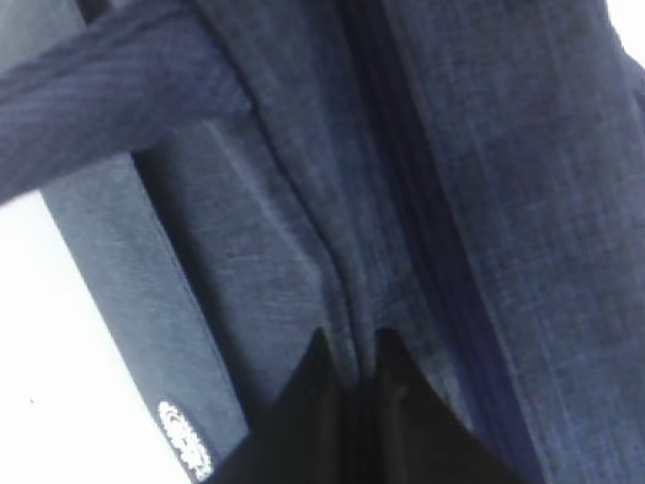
The spot at (481, 131) is at a depth of 3.8 inches.
The spot at (108, 399) is at a depth of 10.6 inches.
In terms of distance to the camera, between the spot at (357, 403) and the spot at (20, 475) the larger belongs to the spot at (20, 475).
